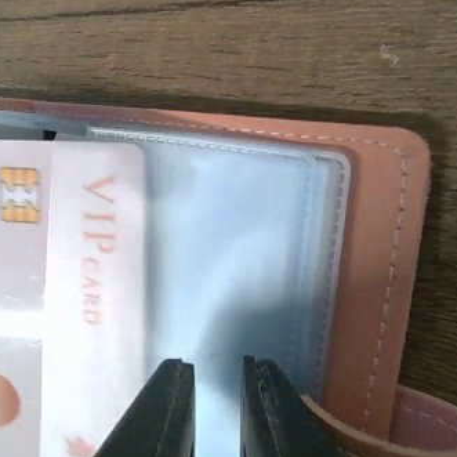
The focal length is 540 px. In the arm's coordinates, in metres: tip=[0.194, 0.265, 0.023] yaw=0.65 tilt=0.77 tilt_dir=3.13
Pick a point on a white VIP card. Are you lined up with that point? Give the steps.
White VIP card: at (26, 229)
Where the gripper would land if lowered vertically: (231, 387)
Gap right in the image ≈ -0.039 m
Gap up in the image ≈ 0.027 m
Image right, in the arm's axes = (cos(yaw), sin(yaw)) = (cos(0.65), sin(0.65)) = (0.796, 0.605)
Image up, in the arm's axes = (-sin(yaw), cos(yaw)) = (-0.605, 0.796)
Move = gap right · image right + gap up · image up = -0.039 · (0.796, 0.605) + 0.027 · (-0.605, 0.796) = (-0.047, -0.002) m
Target = tip + move = (0.194, 0.265) + (-0.047, -0.002) = (0.147, 0.263) m
Length of the move = √((-0.047)² + (-0.002)²) = 0.047 m
Lined up (within 0.02 m)? 0.047 ≥ 0.02, so no
